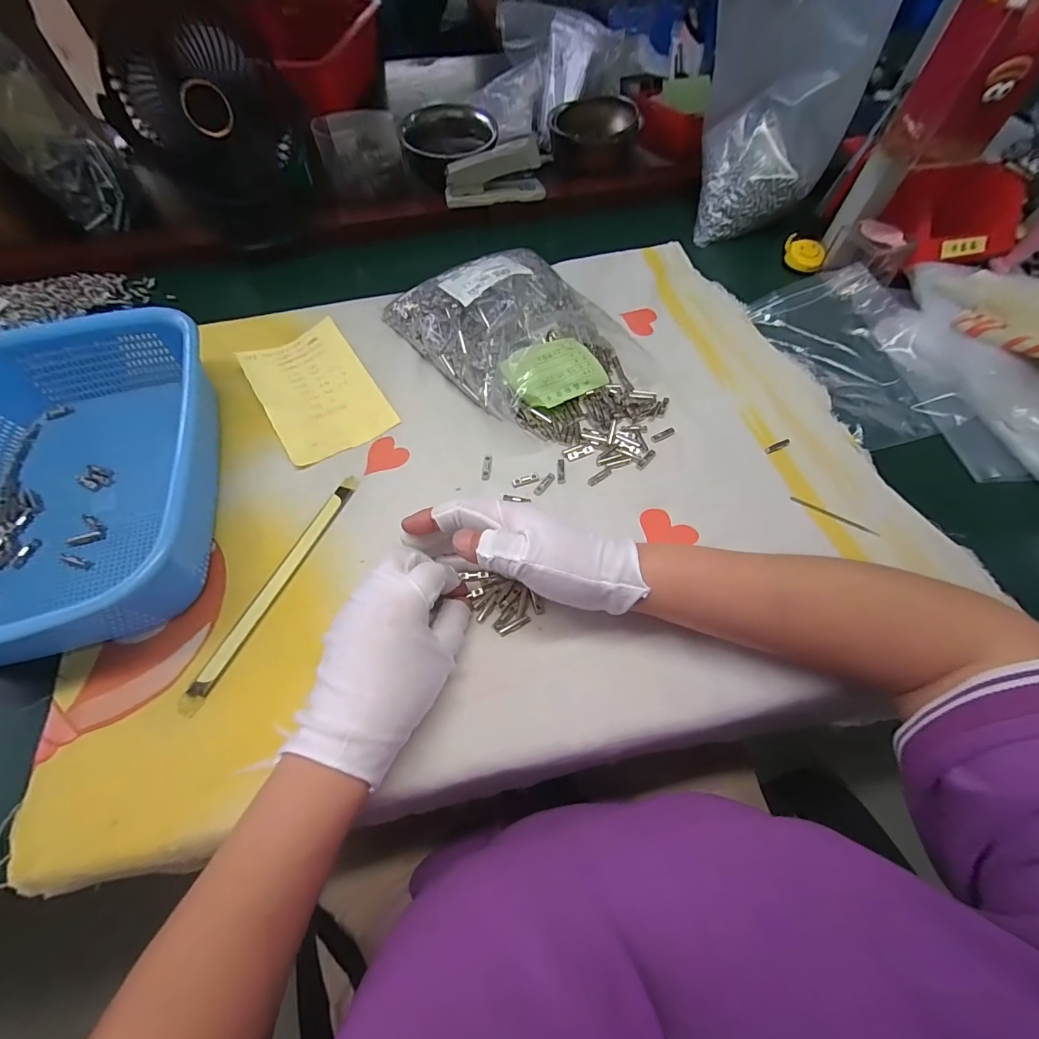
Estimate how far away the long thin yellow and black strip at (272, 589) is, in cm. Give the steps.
Endpoints: (354, 477), (190, 701)
Physical size ~ 20.7 cm
Apparent size = sqrt((354 - 190)**2 + (701 - 477)**2) = 278 px
Focal length ~ 440 px
Distance from the camera = focal length * physical size / apparent size = 440 * 20.7 / 278 = 32.8 cm
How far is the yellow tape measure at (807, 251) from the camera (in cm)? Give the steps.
Endpoints: (783, 253), (826, 253)
Physical size ~ 5.2 cm
Apparent size = 826 - 783 = 43 px
Distance from the camera = focal length * physical size / apparent size = 440 * 5.2 / 43 = 53.2 cm
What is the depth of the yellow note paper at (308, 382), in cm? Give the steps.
Endpoints: (294, 339), (352, 448)
Physical size ~ 11.7 cm
Apparent size = sqrt((352 - 294)**2 + (448 - 339)**2) = 123 px
Distance from the camera = focal length * physical size / apparent size = 440 * 11.7 / 123 = 41.9 cm
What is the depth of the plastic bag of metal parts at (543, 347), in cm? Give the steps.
Endpoints: (456, 266), (640, 422)
Physical size ~ 23.3 cm
Apparent size = sqrt((640 - 456)**2 + (422 - 266)**2) = 241 px
Distance from the camera = focal length * physical size / apparent size = 440 * 23.3 / 241 = 42.5 cm
